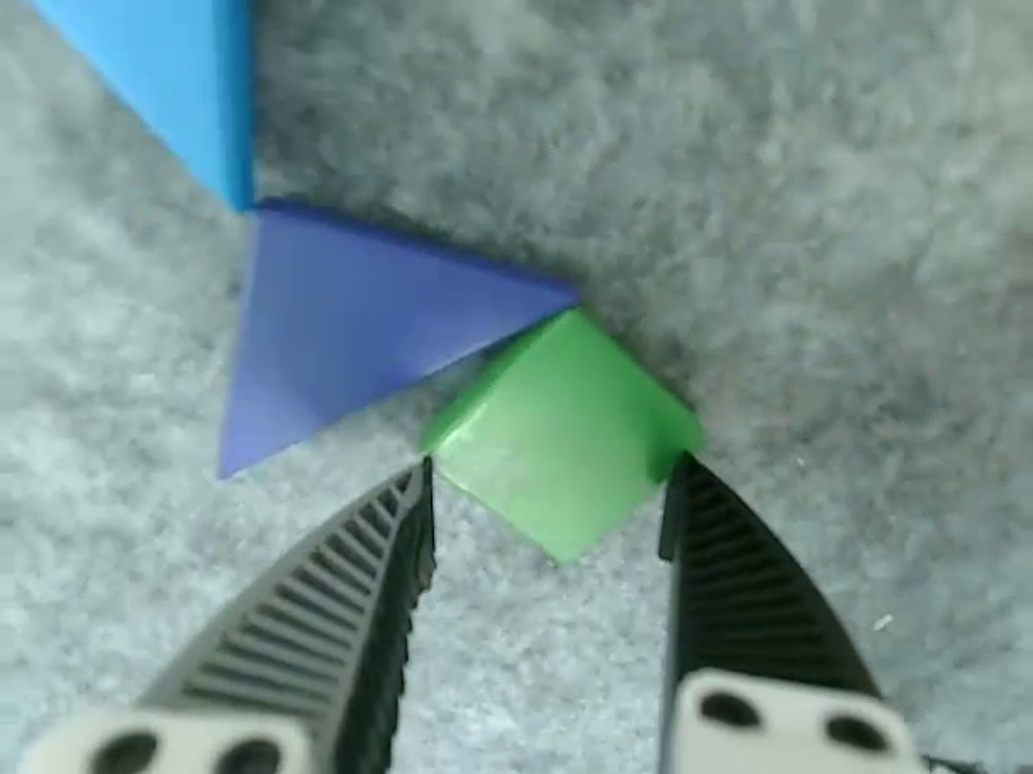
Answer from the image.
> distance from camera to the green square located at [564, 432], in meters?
about 0.117 m
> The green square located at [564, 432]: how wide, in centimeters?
about 3.4 cm
